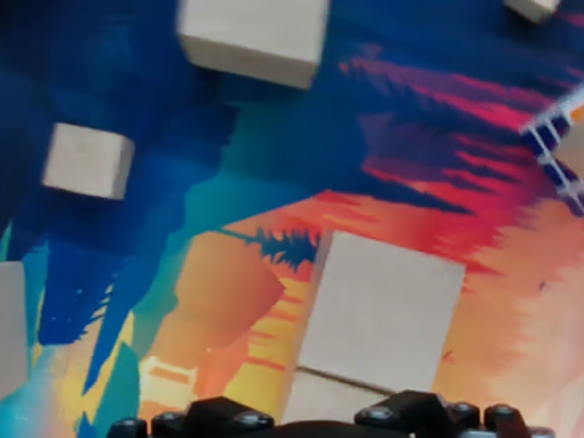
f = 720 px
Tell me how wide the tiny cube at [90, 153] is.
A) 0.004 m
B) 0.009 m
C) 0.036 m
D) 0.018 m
C) 0.036 m
